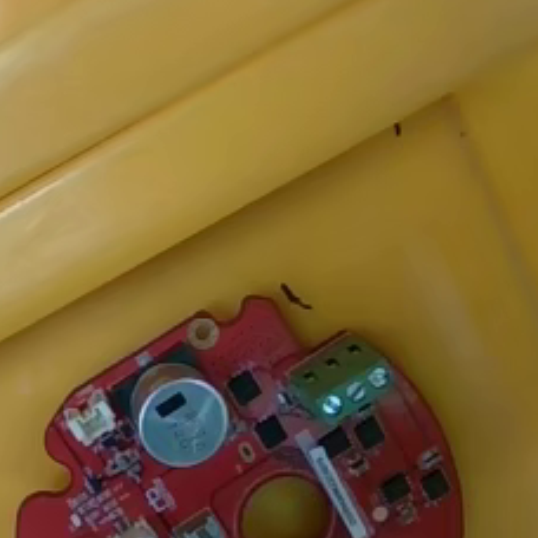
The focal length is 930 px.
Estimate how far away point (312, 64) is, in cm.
10.9
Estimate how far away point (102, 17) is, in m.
0.11
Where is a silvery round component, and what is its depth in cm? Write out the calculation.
Location: (173, 416)
Endpoints: (180, 364), (180, 466)
Span in pixels = 466 - 364 = 102 px
Real span ≈ 1.9 cm
Depth = focal length * real span / span in pixels = 930 * 1.9 / 102 = 17.3 cm
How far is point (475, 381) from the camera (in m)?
0.19
